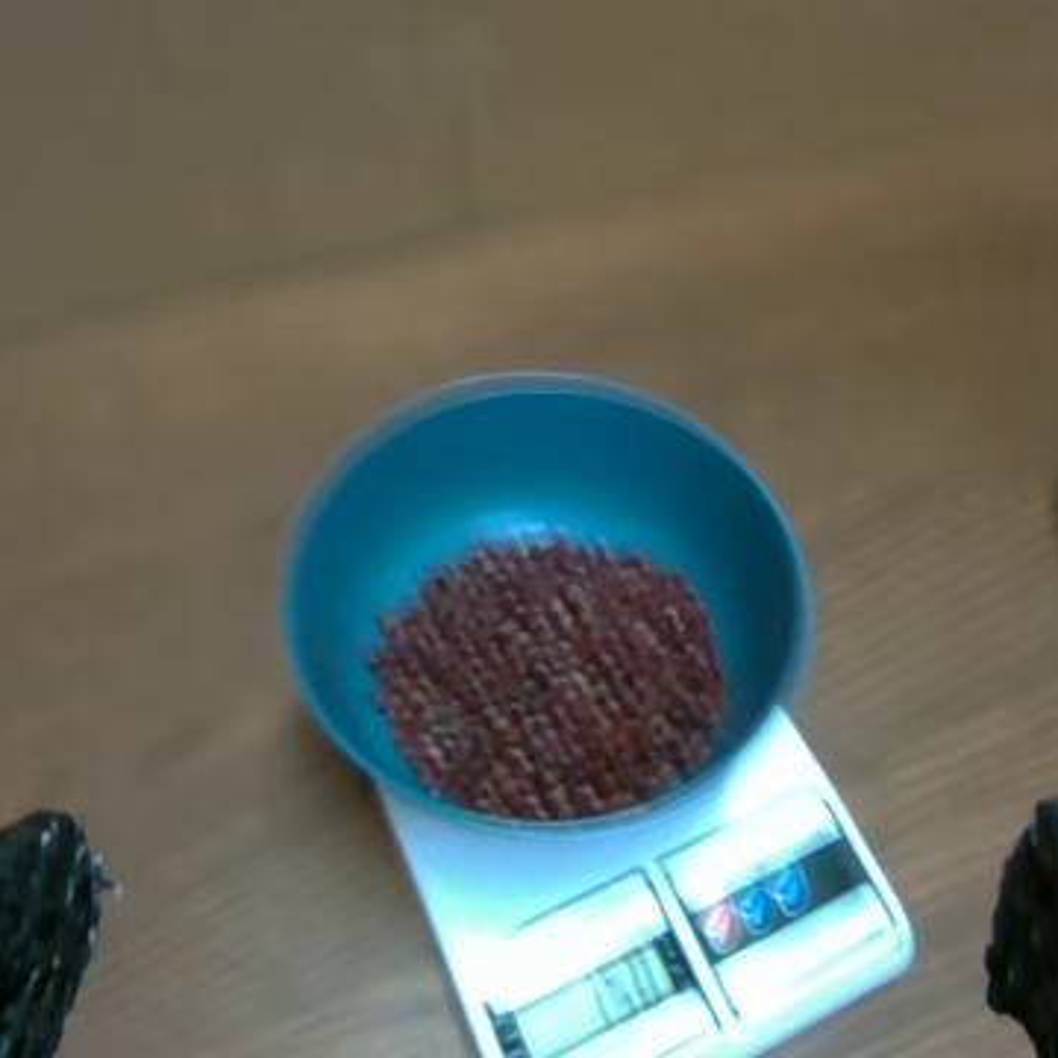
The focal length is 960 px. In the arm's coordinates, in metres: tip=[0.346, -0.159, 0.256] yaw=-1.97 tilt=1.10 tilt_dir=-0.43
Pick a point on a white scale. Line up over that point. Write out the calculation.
White scale: pixel (665, 936)
Where the gripper would land: below the picture
Error right in the picture ≈ 0.052 m
Error up in the picture ≈ 0.057 m
Picture right, in the arm's axes = (cos(yaw), sin(yaw)) = (cos(-1.97), sin(-1.97)) = (-0.389, -0.921)
Picture up, in the arm's axes = (-sin(yaw), cos(yaw)) = (0.921, -0.389)
Move = error right * picture right + error up * picture up = 0.052 * (-0.389, -0.921) + 0.057 * (0.921, -0.389) = (0.032, -0.070) m
Goal = tip + move = (0.346, -0.159) + (0.032, -0.070) = (0.378, -0.229) m
Distance to move = sqrt(0.032^2 + (-0.070)^2) = 0.077 m
Lined up before moving (within 0.02 m)? 0.077 >= 0.02, so no
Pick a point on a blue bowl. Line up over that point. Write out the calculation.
Blue bowl: pixel (515, 456)
Where the gripper would land: below the picture
Error right in the picture ≈ -0.006 m
Error up in the picture ≈ 0.218 m
Picture right, in the arm's axes = (cos(yaw), sin(yaw)) = (cos(-1.97), sin(-1.97)) = (-0.389, -0.921)
Picture up, in the arm's axes = (-sin(yaw), cos(yaw)) = (0.921, -0.389)
Move = error right * picture right + error up * picture up = -0.006 * (-0.389, -0.921) + 0.218 * (0.921, -0.389) = (0.203, -0.079) m
Goal = tip + move = (0.346, -0.159) + (0.203, -0.079) = (0.549, -0.238) m
Distance to move = sqrt(0.203^2 + (-0.079)^2) = 0.218 m
Lined up before moving (within 0.02 m)? 0.218 >= 0.02, so no
